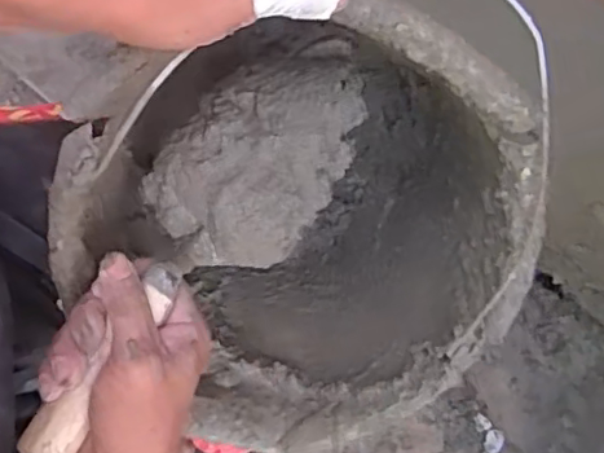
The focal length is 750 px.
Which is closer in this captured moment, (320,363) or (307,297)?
(320,363)

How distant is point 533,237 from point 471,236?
6.1 centimetres

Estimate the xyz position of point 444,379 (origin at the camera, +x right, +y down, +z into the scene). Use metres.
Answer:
(0.085, 0.091, 0.456)

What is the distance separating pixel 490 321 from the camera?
445 millimetres

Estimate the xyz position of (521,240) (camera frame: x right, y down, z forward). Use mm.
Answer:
(121, 7, 419)

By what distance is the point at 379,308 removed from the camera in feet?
1.79

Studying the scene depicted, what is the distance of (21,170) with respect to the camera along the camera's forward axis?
57.7 centimetres

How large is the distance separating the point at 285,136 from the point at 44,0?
16.2 centimetres

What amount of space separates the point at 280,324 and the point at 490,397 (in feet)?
2.67

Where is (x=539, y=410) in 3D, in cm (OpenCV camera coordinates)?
(40.4, 31.3, 130.8)

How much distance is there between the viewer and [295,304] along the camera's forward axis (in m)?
0.59

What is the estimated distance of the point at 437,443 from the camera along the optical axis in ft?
4.19

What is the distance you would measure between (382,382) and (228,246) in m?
0.14

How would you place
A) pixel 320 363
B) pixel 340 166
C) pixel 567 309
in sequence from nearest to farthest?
pixel 340 166 < pixel 320 363 < pixel 567 309

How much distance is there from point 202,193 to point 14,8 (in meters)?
0.16

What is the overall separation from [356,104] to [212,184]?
0.329ft

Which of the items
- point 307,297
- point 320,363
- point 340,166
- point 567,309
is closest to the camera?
point 340,166

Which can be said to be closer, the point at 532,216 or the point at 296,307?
the point at 532,216

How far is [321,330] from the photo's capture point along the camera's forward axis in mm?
564

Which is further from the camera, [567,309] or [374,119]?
[567,309]

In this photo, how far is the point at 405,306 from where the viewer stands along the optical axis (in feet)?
1.70

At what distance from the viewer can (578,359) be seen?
4.274 feet

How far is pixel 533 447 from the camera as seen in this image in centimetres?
129.1
